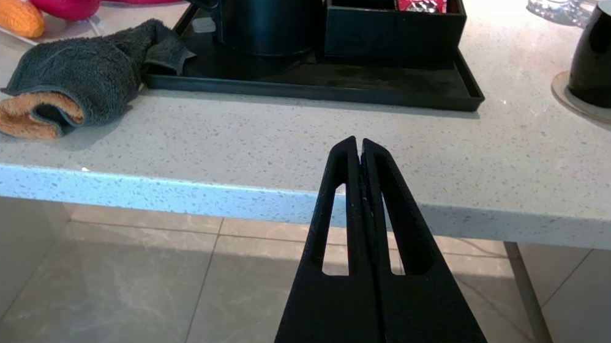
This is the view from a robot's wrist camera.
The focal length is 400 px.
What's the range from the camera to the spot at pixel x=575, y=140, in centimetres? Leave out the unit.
39.4

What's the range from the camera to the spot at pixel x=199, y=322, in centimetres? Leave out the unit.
116.4

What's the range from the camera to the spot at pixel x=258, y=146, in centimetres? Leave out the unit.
35.6

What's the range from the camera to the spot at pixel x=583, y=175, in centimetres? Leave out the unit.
35.4

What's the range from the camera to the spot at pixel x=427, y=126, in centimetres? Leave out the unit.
40.0

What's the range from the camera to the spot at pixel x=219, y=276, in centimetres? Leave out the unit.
126.2

